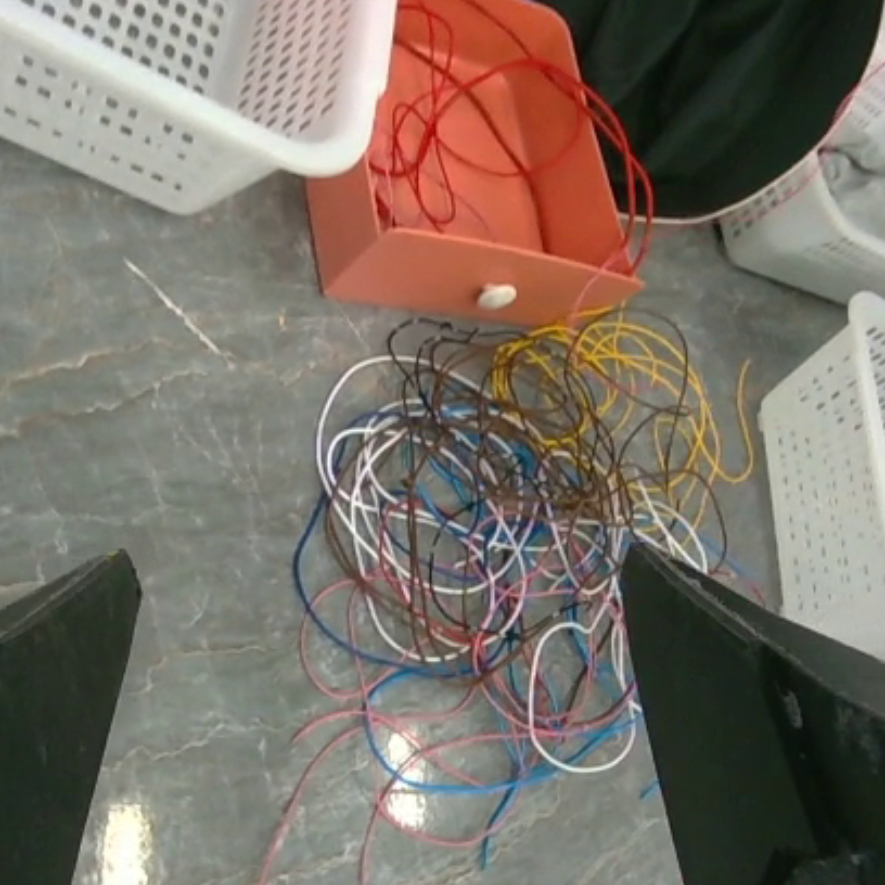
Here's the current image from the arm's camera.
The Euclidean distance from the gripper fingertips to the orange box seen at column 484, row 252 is 306 millimetres.
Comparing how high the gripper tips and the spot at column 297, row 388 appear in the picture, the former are lower.
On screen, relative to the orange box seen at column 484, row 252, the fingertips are lower.
